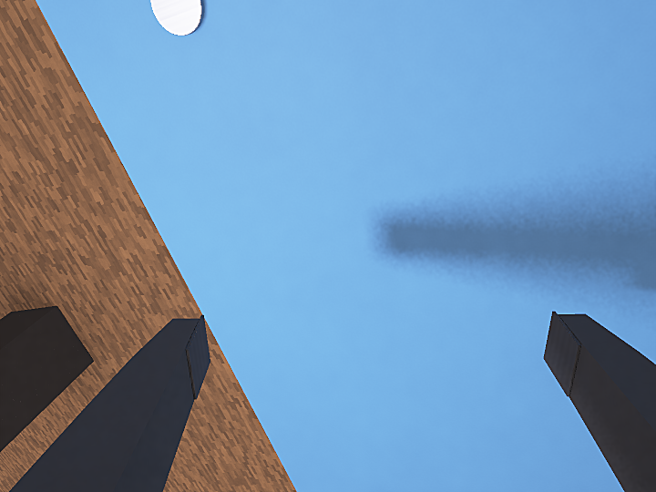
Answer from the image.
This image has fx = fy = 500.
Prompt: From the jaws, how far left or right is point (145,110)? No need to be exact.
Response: Left by 8 cm.

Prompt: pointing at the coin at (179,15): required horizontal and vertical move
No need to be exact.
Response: Left by 6 cm, up by 8 cm.

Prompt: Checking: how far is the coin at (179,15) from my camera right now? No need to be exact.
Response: Roughly 16 cm.

